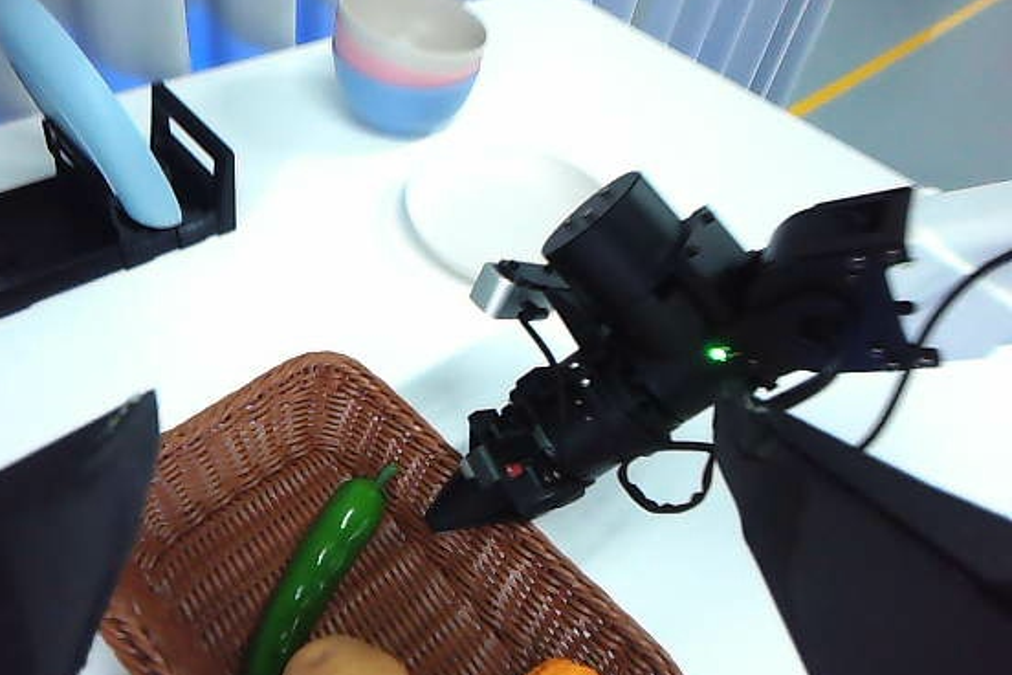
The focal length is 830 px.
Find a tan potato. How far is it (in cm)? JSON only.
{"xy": [334, 661], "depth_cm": 38.5}
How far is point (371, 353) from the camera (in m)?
0.623
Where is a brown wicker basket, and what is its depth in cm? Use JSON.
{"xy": [472, 606], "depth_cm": 47.5}
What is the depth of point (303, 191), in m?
0.752
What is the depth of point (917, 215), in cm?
33.2
